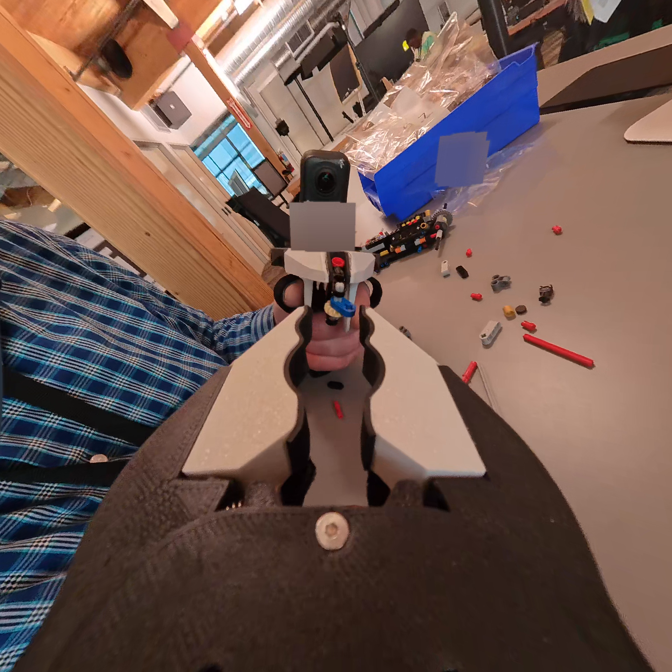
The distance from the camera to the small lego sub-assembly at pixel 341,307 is 6 inches.
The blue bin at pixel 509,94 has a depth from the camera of 17 inches.
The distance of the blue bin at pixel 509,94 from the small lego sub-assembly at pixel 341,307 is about 21 inches.
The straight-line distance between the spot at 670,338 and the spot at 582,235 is 5 inches.
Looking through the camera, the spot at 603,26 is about 68 inches away.
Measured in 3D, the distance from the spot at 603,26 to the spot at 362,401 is 114 inches.
